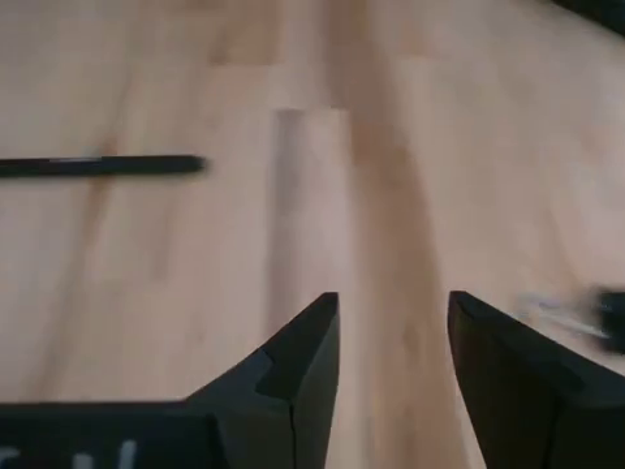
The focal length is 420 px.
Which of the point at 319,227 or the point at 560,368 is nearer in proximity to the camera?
the point at 560,368

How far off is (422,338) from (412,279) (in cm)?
3.0

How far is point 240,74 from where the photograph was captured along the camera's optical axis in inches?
11.00

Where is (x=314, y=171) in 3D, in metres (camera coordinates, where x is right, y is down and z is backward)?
(0.002, -0.036, -0.241)

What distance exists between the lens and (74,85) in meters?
0.280

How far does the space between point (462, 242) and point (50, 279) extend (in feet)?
0.675

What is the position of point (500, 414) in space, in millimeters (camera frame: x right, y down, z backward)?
(34, 32, -72)

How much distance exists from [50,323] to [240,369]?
0.582 ft

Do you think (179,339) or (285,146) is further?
(285,146)

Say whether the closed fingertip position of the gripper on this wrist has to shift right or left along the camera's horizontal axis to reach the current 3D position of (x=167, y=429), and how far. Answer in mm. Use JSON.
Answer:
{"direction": "left", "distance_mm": 35}

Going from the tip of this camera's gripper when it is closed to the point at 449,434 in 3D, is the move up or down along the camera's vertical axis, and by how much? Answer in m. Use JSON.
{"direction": "down", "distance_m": 0.066}

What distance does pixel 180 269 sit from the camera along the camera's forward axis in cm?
21.7

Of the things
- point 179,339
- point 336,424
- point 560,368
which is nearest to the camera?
point 560,368

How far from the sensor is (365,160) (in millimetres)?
243

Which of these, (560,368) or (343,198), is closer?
(560,368)

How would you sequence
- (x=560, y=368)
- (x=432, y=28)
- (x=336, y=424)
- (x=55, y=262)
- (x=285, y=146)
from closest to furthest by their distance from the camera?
(x=560, y=368) → (x=336, y=424) → (x=55, y=262) → (x=285, y=146) → (x=432, y=28)

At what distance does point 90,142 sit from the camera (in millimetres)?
257

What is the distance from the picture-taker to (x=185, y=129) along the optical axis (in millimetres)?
259

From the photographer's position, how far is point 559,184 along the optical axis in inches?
9.02

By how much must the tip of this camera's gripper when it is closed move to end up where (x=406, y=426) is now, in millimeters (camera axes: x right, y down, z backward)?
(18, 63, -68)

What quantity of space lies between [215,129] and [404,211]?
0.123m

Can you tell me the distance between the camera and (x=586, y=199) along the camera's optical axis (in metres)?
0.224

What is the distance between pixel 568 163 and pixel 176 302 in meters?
0.230

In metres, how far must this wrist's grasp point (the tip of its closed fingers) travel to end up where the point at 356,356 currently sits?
0.092

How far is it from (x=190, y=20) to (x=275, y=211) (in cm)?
17.2

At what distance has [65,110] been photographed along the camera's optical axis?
10.62 inches

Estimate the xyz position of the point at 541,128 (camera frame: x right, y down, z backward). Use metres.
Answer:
(0.143, -0.067, -0.249)
